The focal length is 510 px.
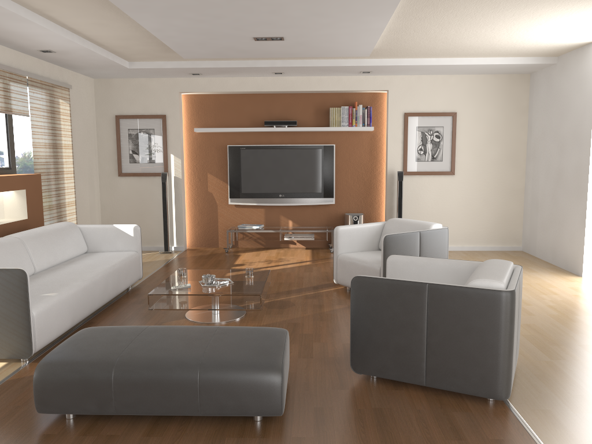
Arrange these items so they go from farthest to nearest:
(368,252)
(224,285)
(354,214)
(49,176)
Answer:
(354,214) > (49,176) > (368,252) > (224,285)

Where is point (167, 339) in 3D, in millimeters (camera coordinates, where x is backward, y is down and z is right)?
(-2889, 660, -725)

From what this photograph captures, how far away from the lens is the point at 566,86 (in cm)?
617

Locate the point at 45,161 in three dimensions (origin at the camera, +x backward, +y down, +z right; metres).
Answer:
(-6.01, -0.71, -2.94)

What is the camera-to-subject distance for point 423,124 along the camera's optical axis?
731 cm

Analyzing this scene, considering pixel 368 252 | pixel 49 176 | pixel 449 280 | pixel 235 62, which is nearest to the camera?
pixel 449 280

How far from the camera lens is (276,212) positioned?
307 inches

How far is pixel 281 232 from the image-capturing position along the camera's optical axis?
738cm

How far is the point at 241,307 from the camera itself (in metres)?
4.09

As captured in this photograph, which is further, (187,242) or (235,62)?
(187,242)

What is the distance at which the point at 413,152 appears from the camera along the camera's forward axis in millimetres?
7359

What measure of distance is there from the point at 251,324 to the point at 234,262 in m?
2.59

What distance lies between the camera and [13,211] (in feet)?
18.0

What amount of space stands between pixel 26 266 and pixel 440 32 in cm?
442

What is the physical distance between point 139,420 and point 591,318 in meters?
3.71

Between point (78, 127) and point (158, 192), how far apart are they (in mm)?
1396

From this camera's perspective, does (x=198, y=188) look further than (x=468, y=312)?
Yes

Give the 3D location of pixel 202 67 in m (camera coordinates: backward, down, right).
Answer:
(-6.53, -1.97, -1.19)

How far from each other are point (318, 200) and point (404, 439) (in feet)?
17.6

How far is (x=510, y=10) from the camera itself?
4.34 meters

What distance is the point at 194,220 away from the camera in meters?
7.84

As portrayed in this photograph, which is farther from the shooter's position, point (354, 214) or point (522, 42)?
point (354, 214)

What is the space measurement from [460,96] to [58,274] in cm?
566
